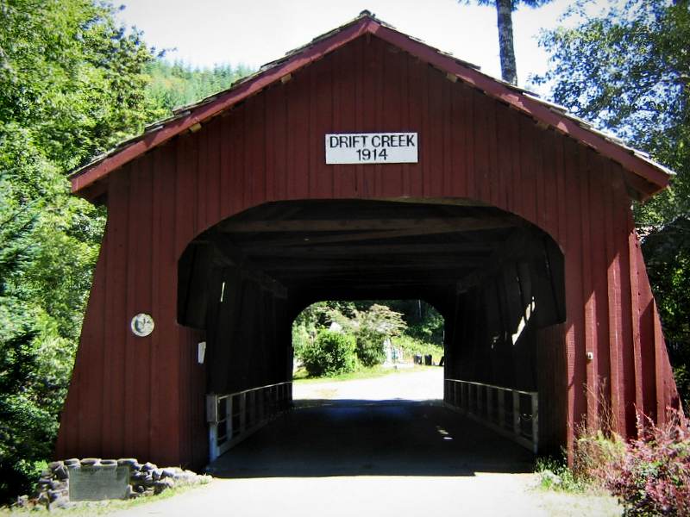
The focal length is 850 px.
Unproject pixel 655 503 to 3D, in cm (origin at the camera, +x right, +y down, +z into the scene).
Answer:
(222, 176, 610)

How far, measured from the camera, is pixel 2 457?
9.52m

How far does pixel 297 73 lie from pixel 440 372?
1309 inches

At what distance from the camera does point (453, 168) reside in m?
9.95

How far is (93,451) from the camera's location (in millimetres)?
9516

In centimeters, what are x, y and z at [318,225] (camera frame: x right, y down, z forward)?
(-36, -45, 1159)

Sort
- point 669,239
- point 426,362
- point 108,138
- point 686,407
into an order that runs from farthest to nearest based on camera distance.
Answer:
point 426,362 > point 108,138 > point 669,239 > point 686,407

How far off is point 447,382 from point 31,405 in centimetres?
1328

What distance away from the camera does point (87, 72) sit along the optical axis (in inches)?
786

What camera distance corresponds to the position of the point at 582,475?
9203mm

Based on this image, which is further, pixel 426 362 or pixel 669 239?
pixel 426 362

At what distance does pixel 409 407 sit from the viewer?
21.3 metres

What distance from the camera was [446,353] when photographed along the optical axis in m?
22.6

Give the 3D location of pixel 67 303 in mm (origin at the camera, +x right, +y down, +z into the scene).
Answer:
(-5520, 901, 16953)

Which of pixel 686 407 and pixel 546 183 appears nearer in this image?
pixel 546 183

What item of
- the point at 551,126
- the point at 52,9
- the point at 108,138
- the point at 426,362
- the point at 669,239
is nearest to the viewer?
the point at 551,126

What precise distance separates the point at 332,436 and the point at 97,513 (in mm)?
6246

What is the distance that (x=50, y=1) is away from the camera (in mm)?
17672

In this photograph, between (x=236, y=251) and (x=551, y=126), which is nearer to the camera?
(x=551, y=126)

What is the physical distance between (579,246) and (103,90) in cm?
1649

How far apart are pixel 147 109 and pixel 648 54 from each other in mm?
19284

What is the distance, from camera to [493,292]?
51.1 ft

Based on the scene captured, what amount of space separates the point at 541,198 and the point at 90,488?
5974mm
